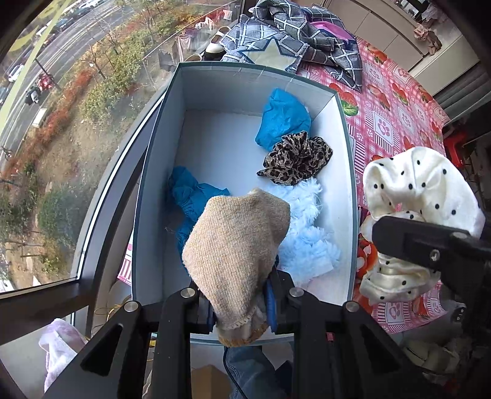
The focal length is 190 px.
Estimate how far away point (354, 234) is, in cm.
16.2
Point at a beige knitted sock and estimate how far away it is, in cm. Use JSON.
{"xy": [236, 245], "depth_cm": 7.9}
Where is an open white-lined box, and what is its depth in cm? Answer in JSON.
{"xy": [346, 147], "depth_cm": 18.0}
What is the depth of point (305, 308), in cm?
6.7
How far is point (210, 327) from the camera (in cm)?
6.7
